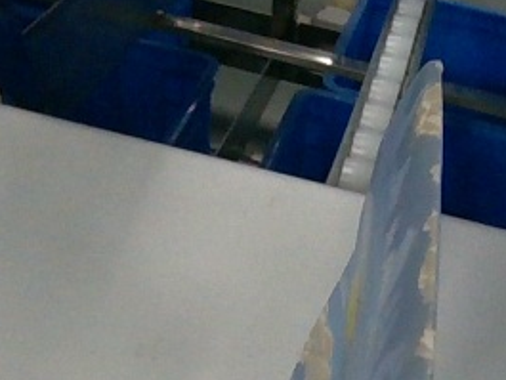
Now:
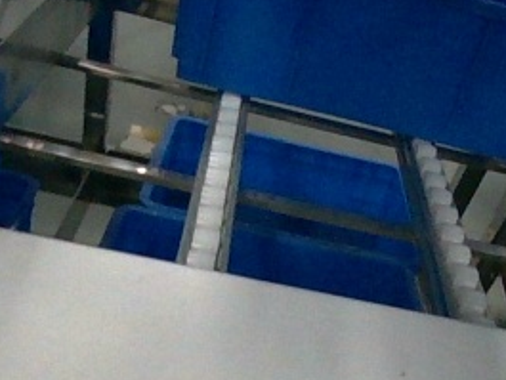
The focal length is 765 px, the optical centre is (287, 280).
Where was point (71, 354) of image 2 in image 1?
[186, 287]
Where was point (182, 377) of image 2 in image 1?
[307, 323]
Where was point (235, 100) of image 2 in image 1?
out of view
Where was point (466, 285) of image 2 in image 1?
out of view
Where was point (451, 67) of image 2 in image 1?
out of view
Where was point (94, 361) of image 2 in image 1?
[210, 298]
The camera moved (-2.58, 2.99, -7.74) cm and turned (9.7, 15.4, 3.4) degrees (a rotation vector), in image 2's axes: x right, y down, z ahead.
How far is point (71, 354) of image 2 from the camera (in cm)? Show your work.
Match in image 1: (186, 287)
Lens distortion: small
Corrected for the turn = (186, 287) rotated by (-9.7, -15.4, -3.4) degrees = (-36, 438)
Parallax in x = -36 - 71 = -107 px
Pixels from centre = -36 - 287 = -323 px
Depth = (focal length * move right - pixels from centre * move ahead) / parallax = (765 * (-2.58) - (-323) * (-7.74)) / (-107) = (-1973.7 - 2500.02) / (-107) = -4473.72 / (-107) = 41.8 cm
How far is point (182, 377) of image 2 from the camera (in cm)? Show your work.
Match in image 1: (307, 323)
Lens distortion: small
Corrected for the turn = (307, 323) rotated by (-9.7, -15.4, -3.4) degrees = (102, 464)
Parallax in y = 464 - 377 = 87 px
Pixels from centre = 464 - 280 = 184 px
Depth = (focal length * move down - pixels from centre * move ahead) / parallax = (765 * 2.99 - 184 * (-7.74)) / 87 = (2287.35 - (-1424.16)) / 87 = 3711.51 / 87 = 42.7 cm
